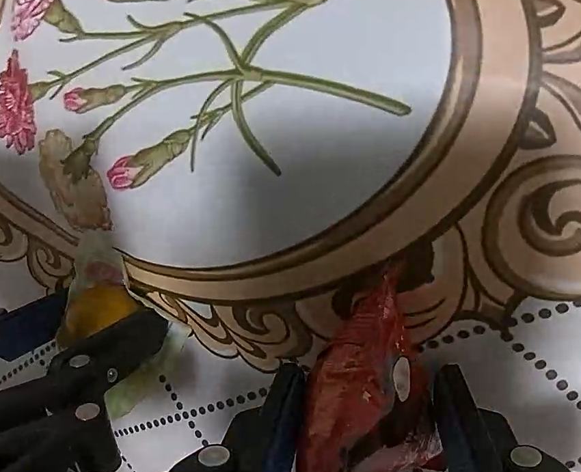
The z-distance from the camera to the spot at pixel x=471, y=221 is 90 millimetres.
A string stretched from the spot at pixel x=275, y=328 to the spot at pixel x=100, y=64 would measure 97 millimetres.
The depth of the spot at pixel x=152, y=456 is 147 millimetres.
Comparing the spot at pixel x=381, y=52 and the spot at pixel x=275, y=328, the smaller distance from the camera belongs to the spot at pixel x=381, y=52.
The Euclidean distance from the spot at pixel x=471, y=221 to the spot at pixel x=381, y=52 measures 43 millimetres.
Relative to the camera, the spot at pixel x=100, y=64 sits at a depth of 114 millimetres.
